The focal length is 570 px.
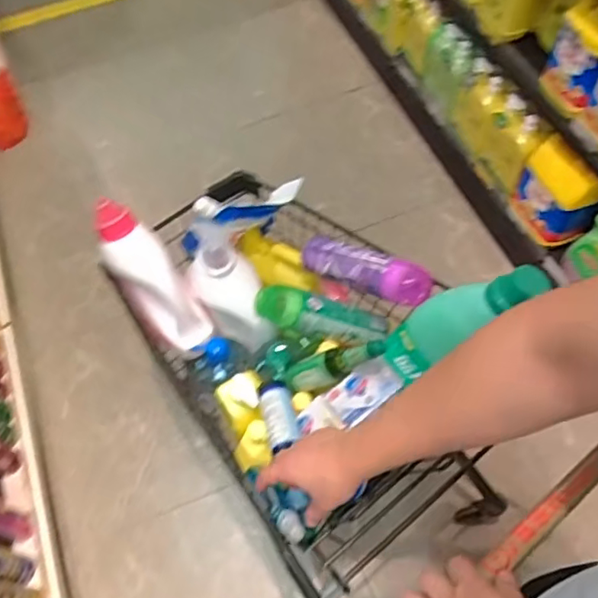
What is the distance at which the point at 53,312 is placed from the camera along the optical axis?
2008 millimetres

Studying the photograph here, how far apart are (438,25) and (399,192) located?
515 millimetres

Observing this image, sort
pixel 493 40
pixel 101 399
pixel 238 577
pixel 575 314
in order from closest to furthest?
pixel 575 314
pixel 238 577
pixel 493 40
pixel 101 399

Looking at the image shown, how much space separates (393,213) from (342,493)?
1.405m

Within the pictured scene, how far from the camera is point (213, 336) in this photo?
0.919 m

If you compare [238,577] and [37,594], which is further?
[238,577]

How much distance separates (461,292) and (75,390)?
1.375 meters

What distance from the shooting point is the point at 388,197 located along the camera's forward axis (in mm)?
1937

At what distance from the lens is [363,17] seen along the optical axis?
2.196m

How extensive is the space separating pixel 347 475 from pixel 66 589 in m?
1.064

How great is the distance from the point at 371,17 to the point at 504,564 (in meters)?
2.064

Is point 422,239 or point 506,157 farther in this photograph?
point 422,239

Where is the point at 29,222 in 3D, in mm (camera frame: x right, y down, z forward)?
(-886, -251, 1871)

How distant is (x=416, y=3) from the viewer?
1836 millimetres

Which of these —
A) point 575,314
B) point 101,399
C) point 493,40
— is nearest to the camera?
point 575,314

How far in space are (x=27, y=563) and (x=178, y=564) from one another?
1.121ft

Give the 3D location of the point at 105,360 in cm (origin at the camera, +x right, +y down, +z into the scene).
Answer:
(-60.7, 19.3, 177.9)

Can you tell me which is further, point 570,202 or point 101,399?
point 101,399

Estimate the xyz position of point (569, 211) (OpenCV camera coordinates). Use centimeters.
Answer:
(70.4, -22.7, 150.1)

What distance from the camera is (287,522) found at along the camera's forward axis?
668 mm

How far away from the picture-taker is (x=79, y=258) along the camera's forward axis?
198.9 cm

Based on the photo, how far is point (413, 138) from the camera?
7.024 feet

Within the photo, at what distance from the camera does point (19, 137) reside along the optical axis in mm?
2213
